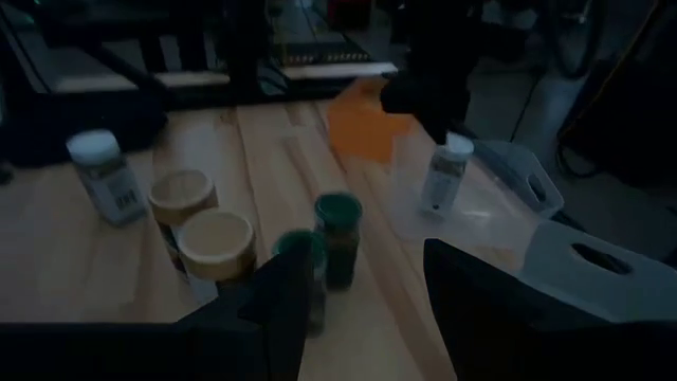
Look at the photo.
Operator: How big is the gap between the gripper tips and the dark-green-lidded jar at (336, 205)?
Robot: About 8.3 inches straight-line.
Operator: Is the white-lidded jar at (107, 175) further left than the gripper is? Yes or no?
Robot: yes
Operator: How far to go forward till I'm level with the white-lidded jar at (107, 175)?
Robot: That'd be 10.3 inches.
